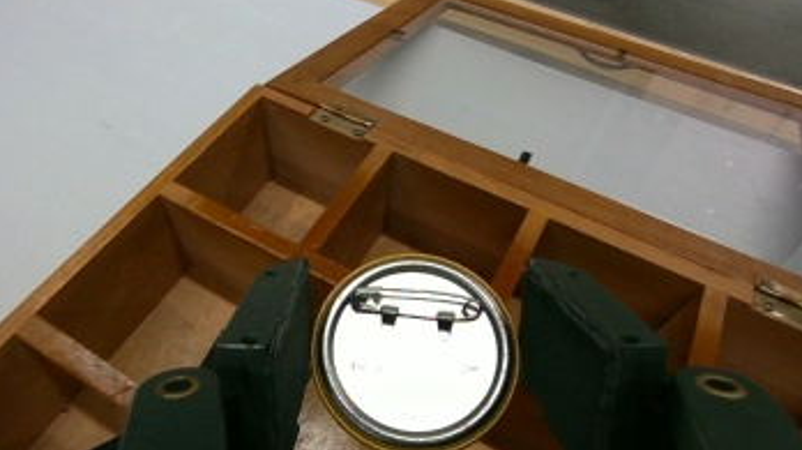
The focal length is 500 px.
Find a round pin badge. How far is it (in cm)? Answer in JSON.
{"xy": [415, 354], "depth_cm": 8.9}
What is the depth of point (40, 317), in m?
0.157
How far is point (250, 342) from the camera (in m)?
0.070
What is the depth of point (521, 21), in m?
0.324
